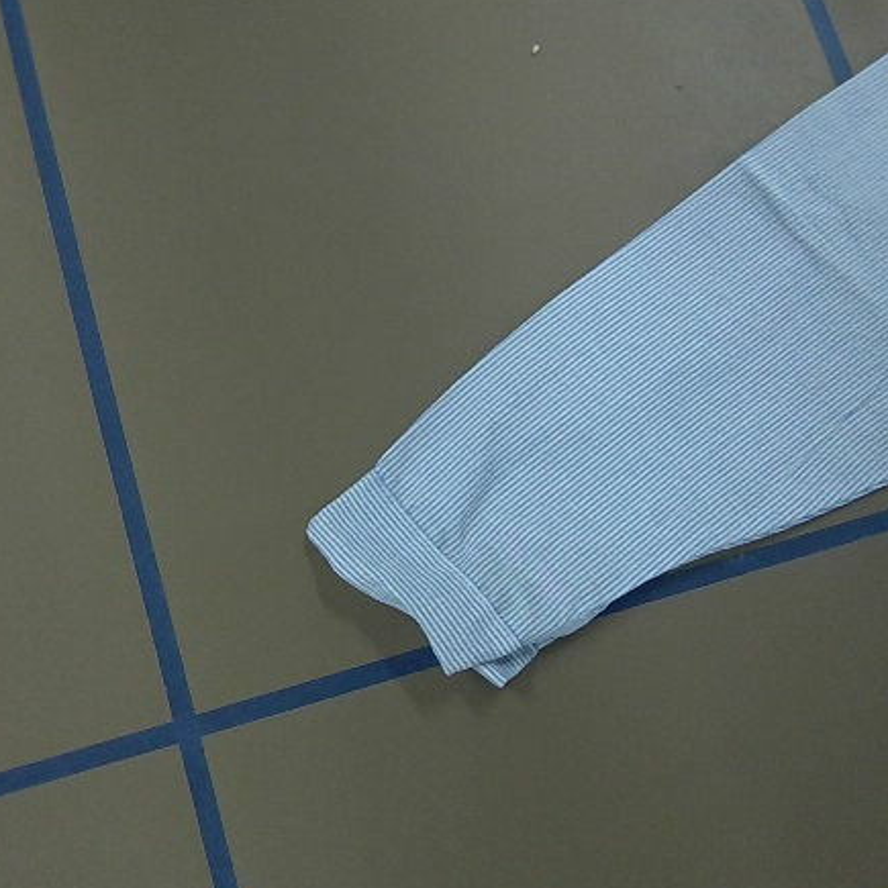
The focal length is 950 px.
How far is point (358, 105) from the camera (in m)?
0.476
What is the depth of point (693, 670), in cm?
44.3
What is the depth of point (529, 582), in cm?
43.6
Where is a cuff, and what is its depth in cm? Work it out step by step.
Position in the image: (366, 537)
Endpoints: (337, 499), (480, 664)
Span in the image = sqrt((480 - 337)^2 + (664 - 499)^2) = 218 px
Physical span: about 10.0 cm
Depth = focal length * physical span / span in the image = 950 * 10.0 / 218 = 43.6 cm
